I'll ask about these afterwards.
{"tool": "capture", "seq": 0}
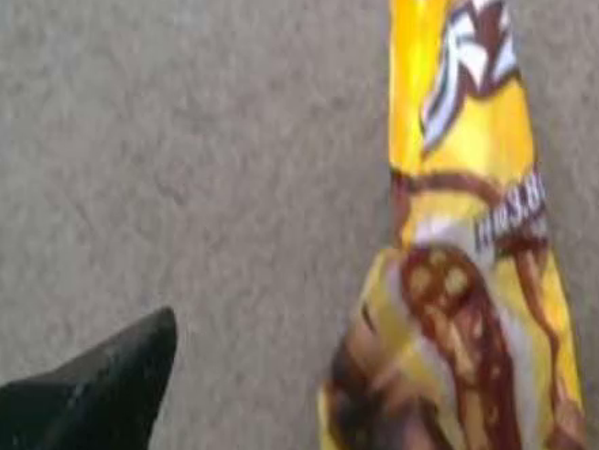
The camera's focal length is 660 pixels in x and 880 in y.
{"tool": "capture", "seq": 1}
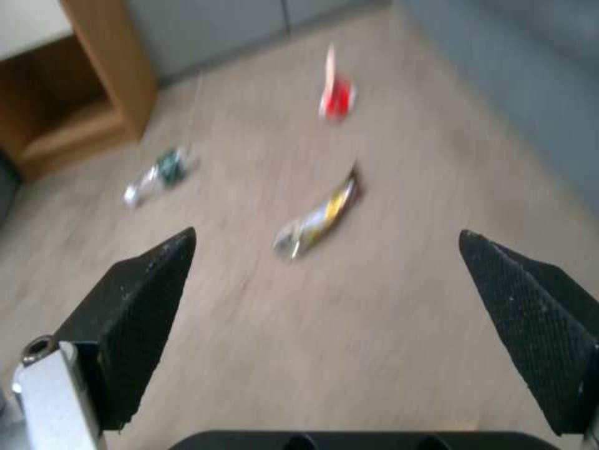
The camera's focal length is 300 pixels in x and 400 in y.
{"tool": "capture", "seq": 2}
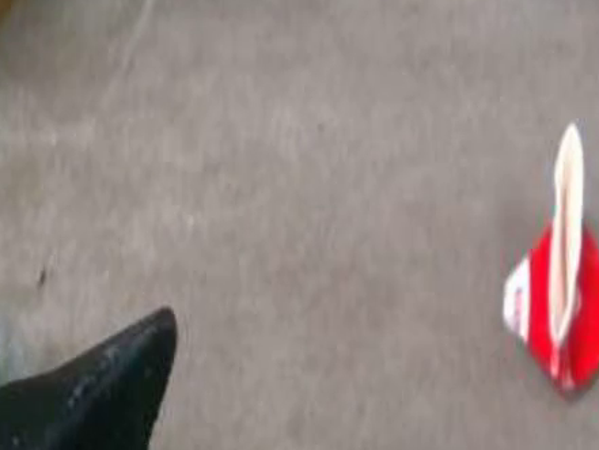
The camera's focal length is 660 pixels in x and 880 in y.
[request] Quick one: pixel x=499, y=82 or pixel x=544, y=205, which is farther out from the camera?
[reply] pixel x=499, y=82
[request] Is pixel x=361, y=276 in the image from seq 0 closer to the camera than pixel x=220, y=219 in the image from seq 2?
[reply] yes
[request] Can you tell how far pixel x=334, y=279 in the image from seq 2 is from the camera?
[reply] 53.0 centimetres
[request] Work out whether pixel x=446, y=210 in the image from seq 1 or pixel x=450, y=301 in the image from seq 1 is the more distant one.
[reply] pixel x=446, y=210 in the image from seq 1
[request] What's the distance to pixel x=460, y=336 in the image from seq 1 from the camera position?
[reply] 38.1 centimetres
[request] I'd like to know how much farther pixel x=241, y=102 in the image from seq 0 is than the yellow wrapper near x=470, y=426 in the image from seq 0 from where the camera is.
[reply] 8.1 centimetres
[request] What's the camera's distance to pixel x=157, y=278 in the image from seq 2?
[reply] 56.0 centimetres
